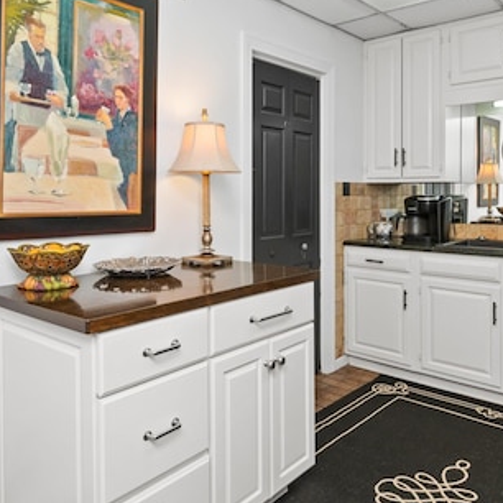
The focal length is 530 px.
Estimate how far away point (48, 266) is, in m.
1.793
